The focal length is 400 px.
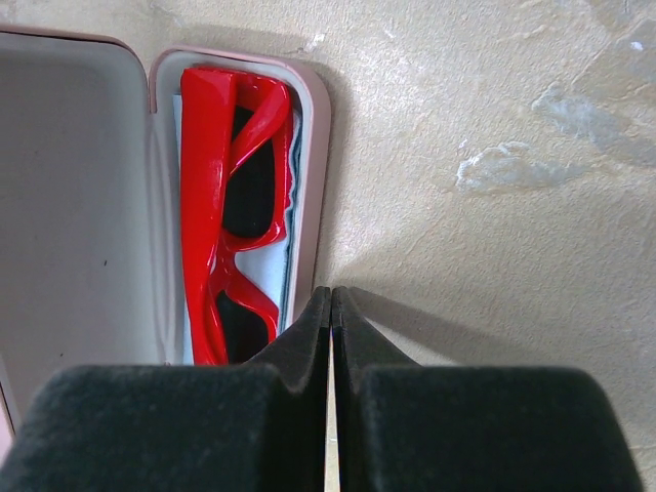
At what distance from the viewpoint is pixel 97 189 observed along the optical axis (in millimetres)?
135

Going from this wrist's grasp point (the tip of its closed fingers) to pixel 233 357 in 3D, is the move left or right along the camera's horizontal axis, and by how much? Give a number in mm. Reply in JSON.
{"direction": "left", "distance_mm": 41}

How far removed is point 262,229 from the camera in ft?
0.490

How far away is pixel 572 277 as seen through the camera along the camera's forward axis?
4.45 inches

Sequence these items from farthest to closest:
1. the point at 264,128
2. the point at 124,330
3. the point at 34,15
1. the point at 34,15
2. the point at 124,330
3. the point at 264,128

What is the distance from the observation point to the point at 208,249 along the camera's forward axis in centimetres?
13.7

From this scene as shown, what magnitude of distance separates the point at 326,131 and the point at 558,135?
2.62 inches

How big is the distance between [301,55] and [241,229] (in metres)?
0.064

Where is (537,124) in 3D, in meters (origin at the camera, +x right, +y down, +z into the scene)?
(0.053, -0.033, 0.105)

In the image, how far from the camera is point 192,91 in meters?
0.129

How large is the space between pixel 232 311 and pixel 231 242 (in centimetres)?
2.8

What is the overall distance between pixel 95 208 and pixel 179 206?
2.8 centimetres

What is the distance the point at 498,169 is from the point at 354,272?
2.36 inches

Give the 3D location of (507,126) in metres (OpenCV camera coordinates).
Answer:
(0.047, -0.034, 0.109)

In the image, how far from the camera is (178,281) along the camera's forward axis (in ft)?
0.523

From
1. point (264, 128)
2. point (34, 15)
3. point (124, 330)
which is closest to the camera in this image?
point (264, 128)

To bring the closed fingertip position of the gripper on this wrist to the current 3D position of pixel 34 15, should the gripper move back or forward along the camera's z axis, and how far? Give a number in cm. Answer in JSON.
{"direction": "forward", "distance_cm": 3.2}

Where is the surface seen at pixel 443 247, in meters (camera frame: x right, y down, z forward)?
(0.034, -0.001, 0.128)

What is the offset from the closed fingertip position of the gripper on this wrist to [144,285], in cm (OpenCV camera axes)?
(-7.5, -0.2, 1.1)

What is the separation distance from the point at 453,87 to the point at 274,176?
0.063 m

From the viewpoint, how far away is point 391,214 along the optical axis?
13.3 centimetres

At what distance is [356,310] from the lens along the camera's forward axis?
116 millimetres

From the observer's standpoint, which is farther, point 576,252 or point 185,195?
point 185,195

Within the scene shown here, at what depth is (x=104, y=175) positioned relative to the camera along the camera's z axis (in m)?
0.135

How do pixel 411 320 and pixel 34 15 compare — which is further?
pixel 34 15

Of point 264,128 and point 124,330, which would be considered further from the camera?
point 124,330

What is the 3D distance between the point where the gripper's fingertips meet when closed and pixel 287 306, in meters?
0.018
